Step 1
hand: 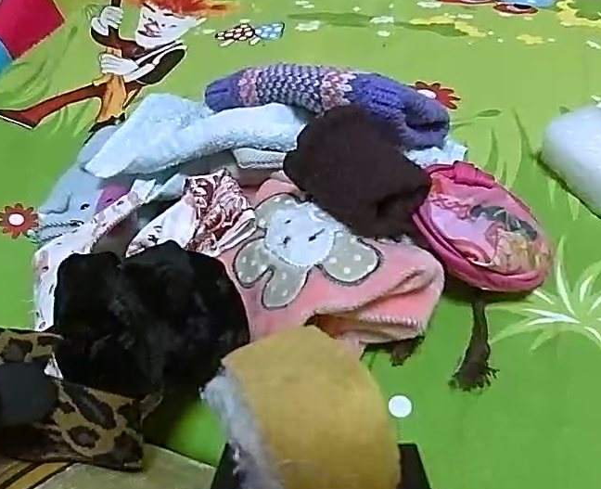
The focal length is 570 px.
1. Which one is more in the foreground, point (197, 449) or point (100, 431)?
Point (100, 431).
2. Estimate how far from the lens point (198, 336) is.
20.9 centimeters.
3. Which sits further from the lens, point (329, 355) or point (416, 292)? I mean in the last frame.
Point (416, 292).
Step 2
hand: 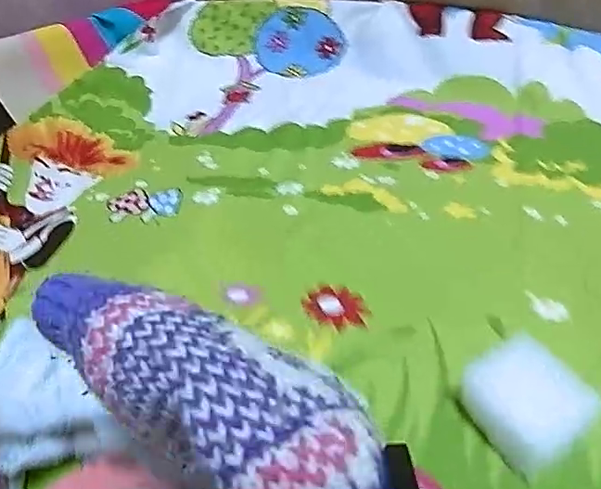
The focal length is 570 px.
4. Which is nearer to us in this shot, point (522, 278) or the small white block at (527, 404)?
The small white block at (527, 404).
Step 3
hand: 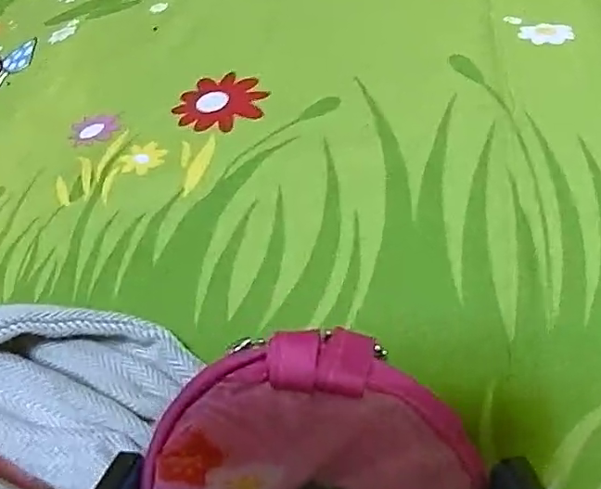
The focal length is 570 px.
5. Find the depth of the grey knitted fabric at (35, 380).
13.3 centimeters.
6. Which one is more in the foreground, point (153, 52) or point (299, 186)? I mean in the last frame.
Point (299, 186).
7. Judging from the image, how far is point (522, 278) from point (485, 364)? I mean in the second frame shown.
10.1 centimeters.
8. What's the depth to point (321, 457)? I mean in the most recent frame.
10.3 centimeters.
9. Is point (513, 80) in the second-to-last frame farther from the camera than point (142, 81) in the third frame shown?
Yep.
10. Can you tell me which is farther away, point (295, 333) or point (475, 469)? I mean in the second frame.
Point (295, 333).
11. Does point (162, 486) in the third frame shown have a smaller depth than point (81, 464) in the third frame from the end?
Yep.
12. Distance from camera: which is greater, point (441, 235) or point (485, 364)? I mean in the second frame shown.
Point (441, 235).
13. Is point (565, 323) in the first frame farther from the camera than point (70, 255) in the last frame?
Yep.
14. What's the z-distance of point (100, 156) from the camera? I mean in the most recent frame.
22.1 centimeters.
